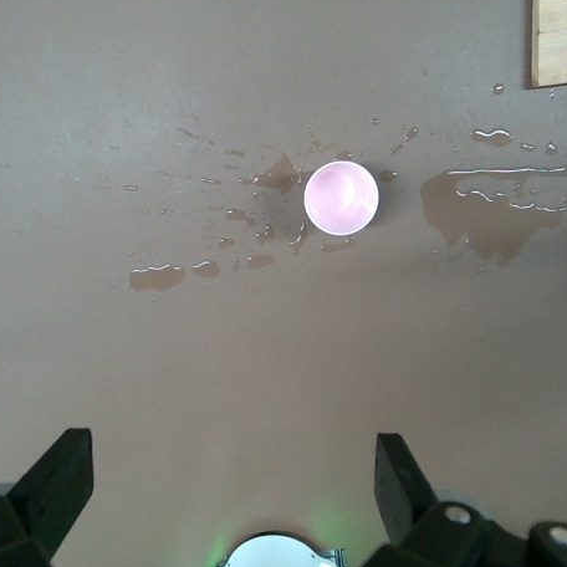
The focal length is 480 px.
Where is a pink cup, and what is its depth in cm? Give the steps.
Location: (342, 194)
Endpoints: (324, 231), (358, 164)
Size in pixels = √((358 − 324)² + (231 − 164)²) = 75 px
Actual size ≈ 7.7 cm
Distance from the camera = focal length × actual size ÷ size in pixels = 480 × 7.7 ÷ 75 = 49.3 cm
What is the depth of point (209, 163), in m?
0.574
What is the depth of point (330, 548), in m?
0.718
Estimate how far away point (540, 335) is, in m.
0.622
